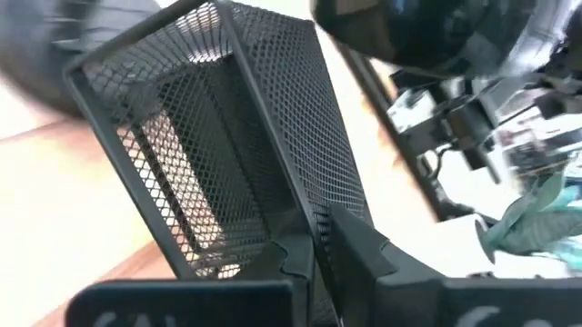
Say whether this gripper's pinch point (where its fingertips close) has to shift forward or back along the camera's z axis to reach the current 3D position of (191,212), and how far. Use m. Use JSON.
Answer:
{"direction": "forward", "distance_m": 0.019}

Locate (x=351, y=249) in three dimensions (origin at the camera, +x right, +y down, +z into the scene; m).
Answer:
(0.014, 0.020, 0.071)

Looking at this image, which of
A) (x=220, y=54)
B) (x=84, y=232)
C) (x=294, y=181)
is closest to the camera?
(x=294, y=181)

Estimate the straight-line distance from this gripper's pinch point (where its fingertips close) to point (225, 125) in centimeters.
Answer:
5.4

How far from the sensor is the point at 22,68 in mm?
148

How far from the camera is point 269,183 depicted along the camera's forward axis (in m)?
0.123

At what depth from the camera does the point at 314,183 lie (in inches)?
3.90

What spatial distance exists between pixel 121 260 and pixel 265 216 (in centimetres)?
8.5

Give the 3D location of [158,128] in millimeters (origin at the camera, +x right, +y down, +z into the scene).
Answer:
(-56, -15, 121)

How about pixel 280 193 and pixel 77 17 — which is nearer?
pixel 280 193

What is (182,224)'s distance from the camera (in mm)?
127

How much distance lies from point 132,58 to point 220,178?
5.7 cm

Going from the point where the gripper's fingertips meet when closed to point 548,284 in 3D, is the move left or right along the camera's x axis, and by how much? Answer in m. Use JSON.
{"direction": "right", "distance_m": 0.020}

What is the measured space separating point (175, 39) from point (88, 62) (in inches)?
1.24

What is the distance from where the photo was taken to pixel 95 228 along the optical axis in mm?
147

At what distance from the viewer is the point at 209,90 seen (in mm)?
118

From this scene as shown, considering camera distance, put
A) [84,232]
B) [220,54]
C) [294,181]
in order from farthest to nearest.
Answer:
1. [84,232]
2. [220,54]
3. [294,181]

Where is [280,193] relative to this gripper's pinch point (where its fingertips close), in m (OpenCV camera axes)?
(-0.016, -0.008, 0.012)

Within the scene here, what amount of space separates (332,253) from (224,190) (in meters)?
0.061

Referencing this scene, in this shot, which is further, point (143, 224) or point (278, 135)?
point (143, 224)

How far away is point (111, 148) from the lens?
0.361 feet

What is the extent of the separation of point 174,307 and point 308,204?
0.059 metres

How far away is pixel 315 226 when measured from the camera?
86mm

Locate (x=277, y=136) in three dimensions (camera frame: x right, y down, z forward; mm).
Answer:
(-5, -9, 90)

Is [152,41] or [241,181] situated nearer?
[152,41]

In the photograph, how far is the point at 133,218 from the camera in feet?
0.523
